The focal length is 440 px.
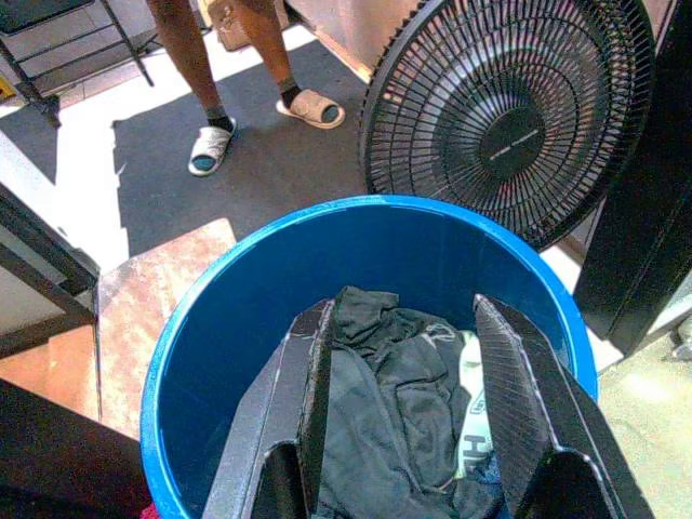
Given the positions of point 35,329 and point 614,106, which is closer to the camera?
point 614,106

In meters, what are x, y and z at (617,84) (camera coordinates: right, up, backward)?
(0.292, 0.198, -0.492)

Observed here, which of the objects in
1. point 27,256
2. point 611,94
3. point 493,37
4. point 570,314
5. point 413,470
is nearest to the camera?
point 570,314

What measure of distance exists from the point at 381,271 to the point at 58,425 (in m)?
0.342

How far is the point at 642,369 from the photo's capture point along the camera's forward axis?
825 millimetres

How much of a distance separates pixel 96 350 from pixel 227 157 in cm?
66.5

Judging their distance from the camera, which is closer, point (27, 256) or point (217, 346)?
point (217, 346)

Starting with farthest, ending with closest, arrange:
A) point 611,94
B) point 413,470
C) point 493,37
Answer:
1. point 611,94
2. point 493,37
3. point 413,470

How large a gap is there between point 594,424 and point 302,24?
207.6 centimetres

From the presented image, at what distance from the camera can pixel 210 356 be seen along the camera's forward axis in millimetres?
384

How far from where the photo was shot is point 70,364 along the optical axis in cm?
100.6

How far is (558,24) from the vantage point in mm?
439

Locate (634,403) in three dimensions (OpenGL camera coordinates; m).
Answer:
(0.489, -0.245, -0.781)

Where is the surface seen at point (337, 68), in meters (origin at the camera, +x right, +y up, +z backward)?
(-0.056, 0.688, -1.564)

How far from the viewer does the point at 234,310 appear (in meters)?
0.405

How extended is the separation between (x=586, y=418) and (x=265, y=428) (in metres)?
0.051

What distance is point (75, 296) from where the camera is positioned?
1.115 m

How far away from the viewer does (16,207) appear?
95.3 cm

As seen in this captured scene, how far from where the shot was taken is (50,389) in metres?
0.981

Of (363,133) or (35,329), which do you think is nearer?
(363,133)

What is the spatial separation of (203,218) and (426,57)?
933mm

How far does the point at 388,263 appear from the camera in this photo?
1.507 ft

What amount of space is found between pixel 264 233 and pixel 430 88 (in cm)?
21.3
